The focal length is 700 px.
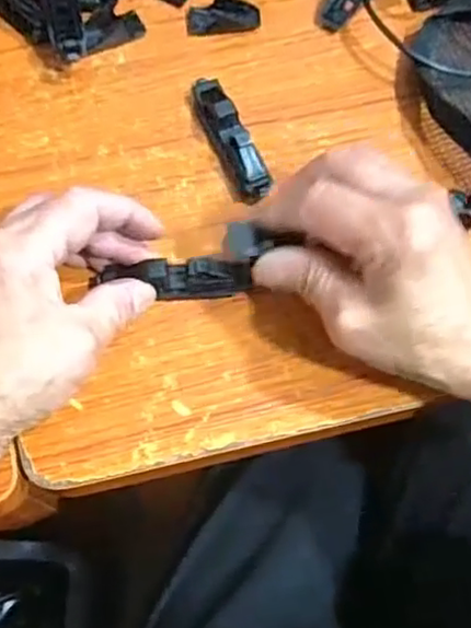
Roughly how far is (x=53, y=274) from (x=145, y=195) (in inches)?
4.08

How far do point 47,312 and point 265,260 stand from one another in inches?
4.12

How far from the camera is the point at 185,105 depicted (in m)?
0.419

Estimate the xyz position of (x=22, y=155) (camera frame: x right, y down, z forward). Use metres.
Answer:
(-0.119, -0.087, 0.400)

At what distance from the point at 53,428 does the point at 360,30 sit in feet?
0.980

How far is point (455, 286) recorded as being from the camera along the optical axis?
0.302 meters

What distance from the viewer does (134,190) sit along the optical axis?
395mm

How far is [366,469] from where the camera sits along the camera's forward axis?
0.496m

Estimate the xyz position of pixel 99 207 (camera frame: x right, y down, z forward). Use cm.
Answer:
(-6.2, -4.7, 32.1)

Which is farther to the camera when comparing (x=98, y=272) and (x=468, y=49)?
(x=468, y=49)

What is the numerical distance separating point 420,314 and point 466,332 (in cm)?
2.3

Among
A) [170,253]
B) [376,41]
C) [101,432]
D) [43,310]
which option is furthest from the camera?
[376,41]

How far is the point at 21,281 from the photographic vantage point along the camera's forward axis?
298mm

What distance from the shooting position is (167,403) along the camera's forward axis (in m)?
0.348

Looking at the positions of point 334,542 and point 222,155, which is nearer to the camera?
point 222,155

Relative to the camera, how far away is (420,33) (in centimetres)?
43.9

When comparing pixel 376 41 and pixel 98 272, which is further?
pixel 376 41

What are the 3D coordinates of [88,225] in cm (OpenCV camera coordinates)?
(-6.6, -3.9, 31.9)

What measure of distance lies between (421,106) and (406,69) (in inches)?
1.04

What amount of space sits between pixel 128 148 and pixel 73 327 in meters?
0.139

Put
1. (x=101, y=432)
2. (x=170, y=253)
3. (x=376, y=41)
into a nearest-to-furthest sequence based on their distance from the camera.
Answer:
(x=101, y=432)
(x=170, y=253)
(x=376, y=41)

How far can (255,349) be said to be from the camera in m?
0.361

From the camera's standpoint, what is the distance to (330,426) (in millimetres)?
349
